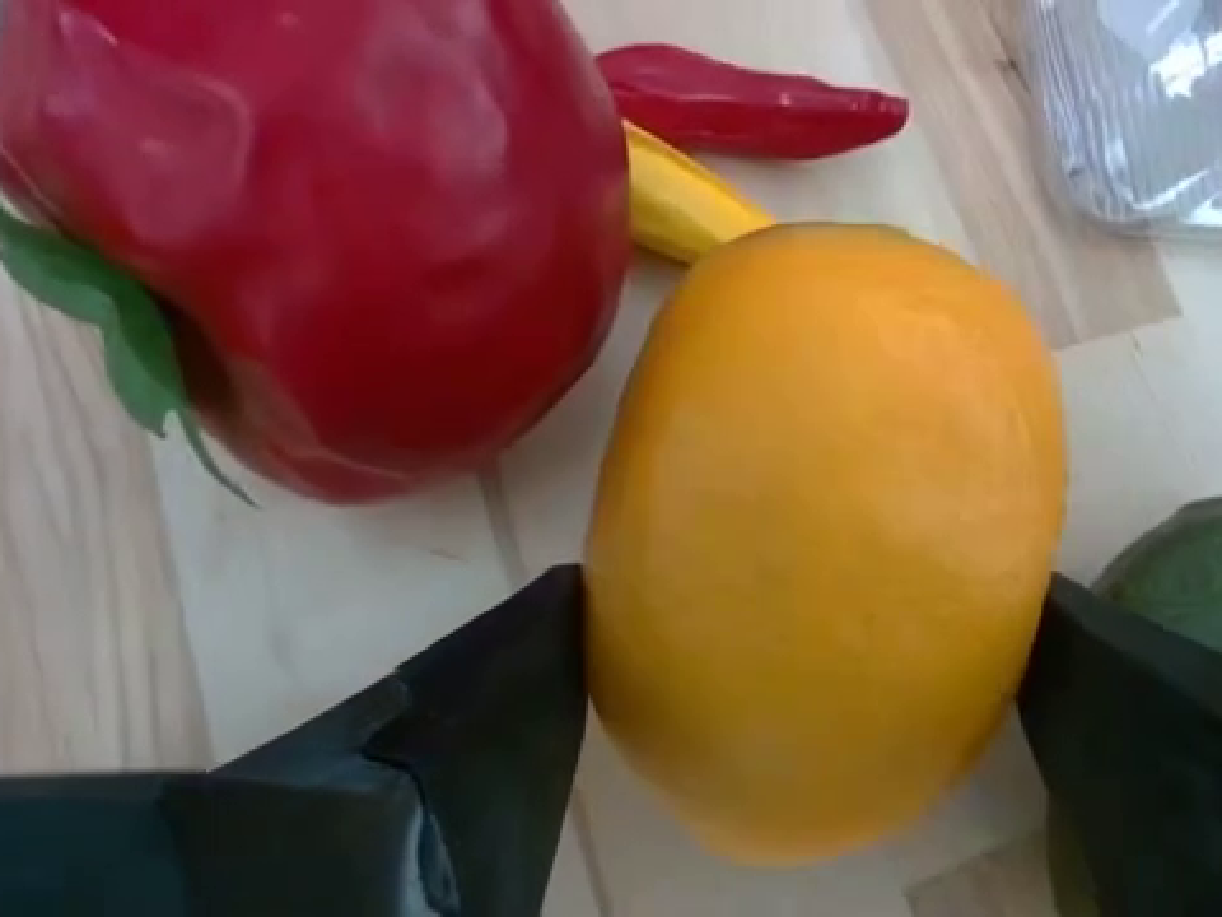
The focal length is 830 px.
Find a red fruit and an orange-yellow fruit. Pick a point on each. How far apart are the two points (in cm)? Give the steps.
Red fruit: pixel (306, 230), depth ≈ 7.4 cm
Orange-yellow fruit: pixel (821, 533), depth ≈ 8.1 cm
Offset in the image plane ≈ 5.5 cm
Depth offset = 8.1 - 7.4 = 0.7 cm
Straight-line distance = √(offset in the image plane² + depth offset²) = √(5.5² + 0.7²) = 5.5 cm
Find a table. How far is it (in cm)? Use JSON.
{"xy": [54, 635], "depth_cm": 11.3}
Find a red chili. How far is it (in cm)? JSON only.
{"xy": [754, 103], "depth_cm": 13.9}
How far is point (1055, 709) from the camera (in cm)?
9.2
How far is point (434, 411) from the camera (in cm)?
8.6
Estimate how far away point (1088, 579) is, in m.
0.141
